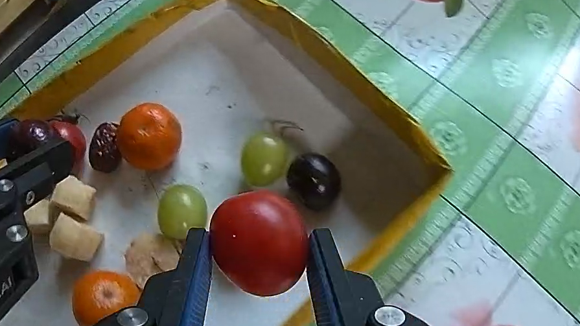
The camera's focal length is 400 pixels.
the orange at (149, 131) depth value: 0.20 metres
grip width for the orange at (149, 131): 0.03 metres
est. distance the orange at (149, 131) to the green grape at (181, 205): 0.04 metres
